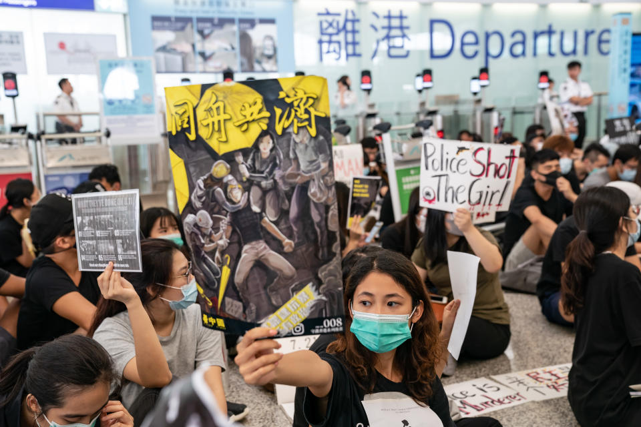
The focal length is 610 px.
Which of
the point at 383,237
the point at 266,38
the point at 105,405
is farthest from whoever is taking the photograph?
the point at 266,38

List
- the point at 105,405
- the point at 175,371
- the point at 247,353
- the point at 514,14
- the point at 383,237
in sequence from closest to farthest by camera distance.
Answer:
the point at 247,353, the point at 105,405, the point at 175,371, the point at 383,237, the point at 514,14

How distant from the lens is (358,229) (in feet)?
9.90

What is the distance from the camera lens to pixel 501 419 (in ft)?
8.36

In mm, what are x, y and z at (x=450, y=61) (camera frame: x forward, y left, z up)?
(11773, -2501, 2925)

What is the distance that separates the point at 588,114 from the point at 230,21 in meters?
6.83

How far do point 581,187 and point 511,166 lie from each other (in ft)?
8.89

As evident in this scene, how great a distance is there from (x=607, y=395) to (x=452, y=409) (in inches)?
22.9

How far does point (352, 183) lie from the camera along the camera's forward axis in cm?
345

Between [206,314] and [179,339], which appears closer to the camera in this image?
[206,314]

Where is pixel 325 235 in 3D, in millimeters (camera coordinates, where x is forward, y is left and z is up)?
(1182, -10, -43)

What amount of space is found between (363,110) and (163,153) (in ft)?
13.9

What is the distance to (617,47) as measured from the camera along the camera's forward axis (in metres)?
9.71

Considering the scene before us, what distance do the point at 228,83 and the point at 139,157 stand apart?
686cm

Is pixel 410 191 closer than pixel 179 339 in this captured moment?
No

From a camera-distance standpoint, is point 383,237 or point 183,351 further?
point 383,237

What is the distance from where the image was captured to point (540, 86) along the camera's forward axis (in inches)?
361

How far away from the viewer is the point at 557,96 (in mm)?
9875

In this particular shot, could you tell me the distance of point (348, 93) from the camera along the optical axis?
9.73m

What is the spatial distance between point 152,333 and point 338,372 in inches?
23.6

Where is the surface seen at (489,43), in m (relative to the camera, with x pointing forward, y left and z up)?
(11.96, -3.30, 3.34)

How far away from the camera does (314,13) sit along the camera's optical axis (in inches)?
413

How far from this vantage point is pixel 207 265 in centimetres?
121
